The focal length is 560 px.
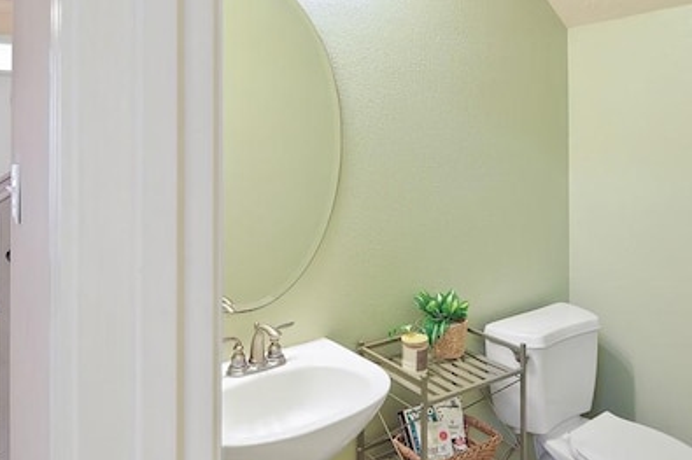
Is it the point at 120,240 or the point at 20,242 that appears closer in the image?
the point at 120,240

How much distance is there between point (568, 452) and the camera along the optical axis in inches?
68.6

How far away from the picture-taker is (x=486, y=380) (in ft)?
5.35

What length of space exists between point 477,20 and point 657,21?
2.12ft

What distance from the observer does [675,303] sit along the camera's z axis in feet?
6.47

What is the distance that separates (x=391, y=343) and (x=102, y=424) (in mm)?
1394

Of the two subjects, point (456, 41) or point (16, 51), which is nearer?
point (16, 51)

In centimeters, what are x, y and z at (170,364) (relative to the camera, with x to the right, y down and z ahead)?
(-14, 11, 47)

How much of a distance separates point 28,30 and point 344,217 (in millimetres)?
920

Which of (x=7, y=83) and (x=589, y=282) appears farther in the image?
(x=7, y=83)

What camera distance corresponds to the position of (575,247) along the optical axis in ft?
7.60

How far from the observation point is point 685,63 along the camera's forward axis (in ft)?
6.29

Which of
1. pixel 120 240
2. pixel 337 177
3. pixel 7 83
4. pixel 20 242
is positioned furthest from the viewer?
pixel 7 83

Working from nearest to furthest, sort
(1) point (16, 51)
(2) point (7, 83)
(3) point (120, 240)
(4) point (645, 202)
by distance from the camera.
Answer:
(3) point (120, 240), (1) point (16, 51), (4) point (645, 202), (2) point (7, 83)

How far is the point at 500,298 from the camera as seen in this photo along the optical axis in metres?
2.09

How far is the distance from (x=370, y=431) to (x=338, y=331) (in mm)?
357

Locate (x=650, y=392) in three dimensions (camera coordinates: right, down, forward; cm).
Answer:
(117, 63, 204)

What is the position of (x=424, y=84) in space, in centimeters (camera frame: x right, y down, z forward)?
(26, -47, 186)

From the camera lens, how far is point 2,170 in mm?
5239

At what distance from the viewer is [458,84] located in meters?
1.95

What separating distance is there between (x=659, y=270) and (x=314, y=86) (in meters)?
1.42

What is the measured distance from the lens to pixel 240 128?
1545mm

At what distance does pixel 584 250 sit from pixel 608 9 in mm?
922
